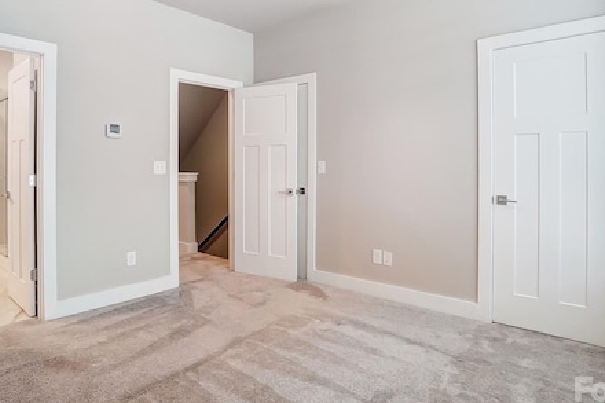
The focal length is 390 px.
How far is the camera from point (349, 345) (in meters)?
2.69

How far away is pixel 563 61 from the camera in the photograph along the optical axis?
2708 mm

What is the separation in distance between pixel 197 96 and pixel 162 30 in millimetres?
1954

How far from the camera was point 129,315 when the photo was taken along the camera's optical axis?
3.11m

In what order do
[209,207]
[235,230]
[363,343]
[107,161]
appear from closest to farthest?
[363,343] < [107,161] < [235,230] < [209,207]

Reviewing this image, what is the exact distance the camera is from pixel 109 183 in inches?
128

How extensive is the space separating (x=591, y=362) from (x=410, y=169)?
1.69 meters

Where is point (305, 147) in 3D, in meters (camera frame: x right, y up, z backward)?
(0.02, 0.57, -4.05)

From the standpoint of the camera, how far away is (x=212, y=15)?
12.4ft

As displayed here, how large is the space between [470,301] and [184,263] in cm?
316

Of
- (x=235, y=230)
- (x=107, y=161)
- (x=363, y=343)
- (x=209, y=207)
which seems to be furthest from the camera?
(x=209, y=207)

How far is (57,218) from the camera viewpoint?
2.96 m

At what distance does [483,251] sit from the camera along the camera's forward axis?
3.13m

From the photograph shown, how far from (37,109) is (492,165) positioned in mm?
3504

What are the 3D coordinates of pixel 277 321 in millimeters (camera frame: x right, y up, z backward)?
(-203, -887, -3060)

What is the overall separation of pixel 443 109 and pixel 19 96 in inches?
138

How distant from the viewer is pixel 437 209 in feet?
10.9

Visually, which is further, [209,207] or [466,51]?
[209,207]

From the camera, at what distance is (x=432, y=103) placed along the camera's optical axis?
326cm

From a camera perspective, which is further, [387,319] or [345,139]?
[345,139]

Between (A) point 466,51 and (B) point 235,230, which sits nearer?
(A) point 466,51

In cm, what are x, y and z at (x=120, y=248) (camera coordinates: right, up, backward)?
(-159, -40, -338)

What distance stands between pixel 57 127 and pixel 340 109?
8.04 feet
